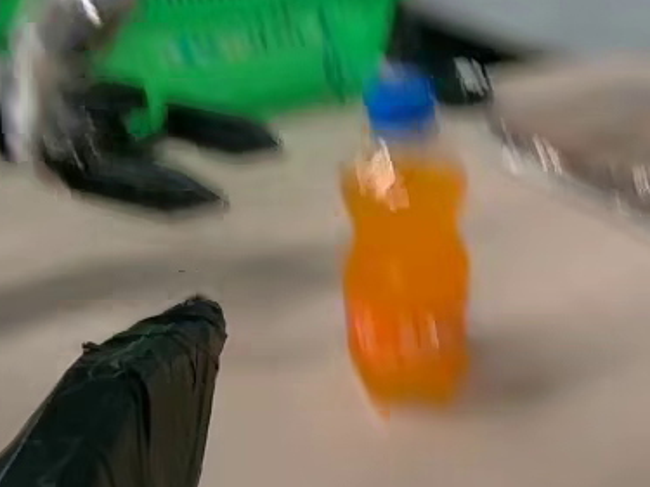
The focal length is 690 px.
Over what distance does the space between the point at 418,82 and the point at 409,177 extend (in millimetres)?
38

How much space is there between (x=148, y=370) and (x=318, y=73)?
2.104ft

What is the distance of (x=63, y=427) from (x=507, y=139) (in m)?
0.510

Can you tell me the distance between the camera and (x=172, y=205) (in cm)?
33.7

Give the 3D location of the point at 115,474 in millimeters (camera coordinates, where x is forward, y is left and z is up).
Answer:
(66, 20, -22)

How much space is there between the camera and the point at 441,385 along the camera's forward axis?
1.005ft

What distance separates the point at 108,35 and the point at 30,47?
0.037 meters

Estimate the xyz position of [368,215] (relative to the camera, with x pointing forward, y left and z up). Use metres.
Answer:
(0.286, -0.019, 0.011)

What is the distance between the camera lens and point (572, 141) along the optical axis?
496 mm

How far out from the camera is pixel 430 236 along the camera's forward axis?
0.280 m

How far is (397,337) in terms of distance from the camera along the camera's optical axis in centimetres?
29.5

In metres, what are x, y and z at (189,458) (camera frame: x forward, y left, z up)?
(0.087, 0.017, -0.027)

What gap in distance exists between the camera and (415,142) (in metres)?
0.272

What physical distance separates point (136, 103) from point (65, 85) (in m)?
0.036

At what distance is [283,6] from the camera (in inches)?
25.61

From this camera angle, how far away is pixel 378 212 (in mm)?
281

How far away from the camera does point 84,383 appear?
0.072 m
